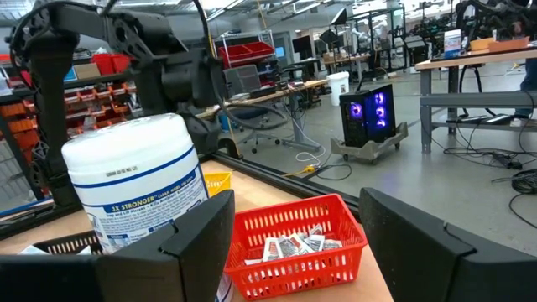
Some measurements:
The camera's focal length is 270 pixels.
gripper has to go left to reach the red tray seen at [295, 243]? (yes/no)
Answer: no
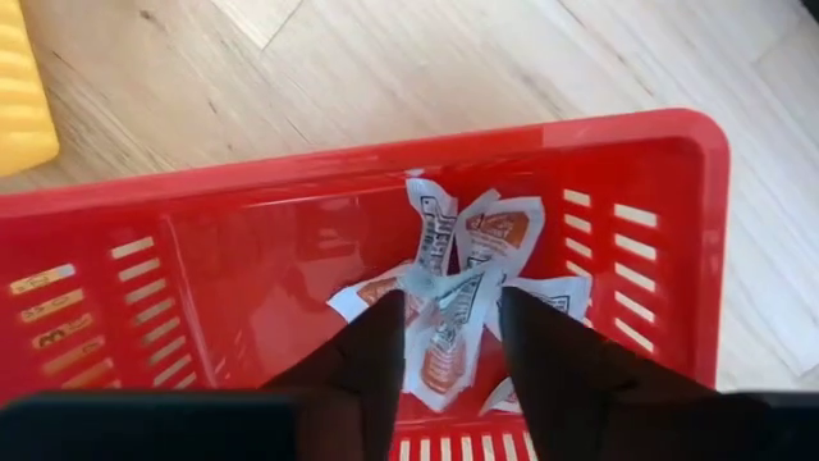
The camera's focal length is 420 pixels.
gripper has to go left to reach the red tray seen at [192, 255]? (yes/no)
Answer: yes
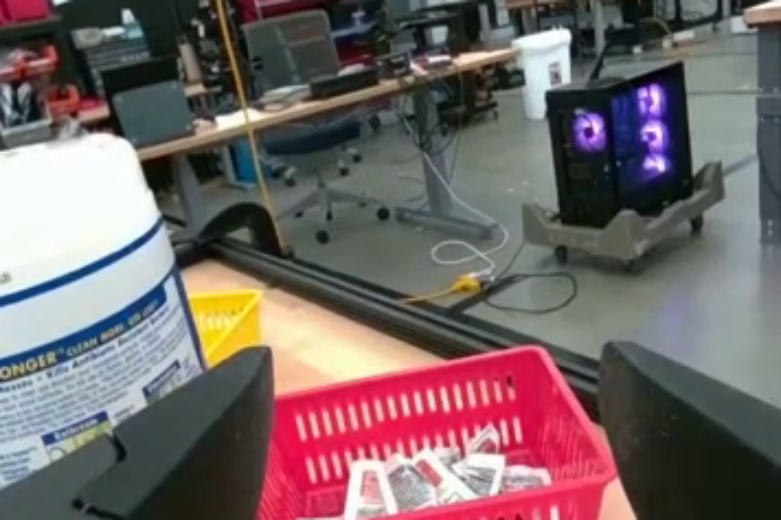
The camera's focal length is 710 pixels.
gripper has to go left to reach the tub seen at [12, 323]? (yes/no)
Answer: yes
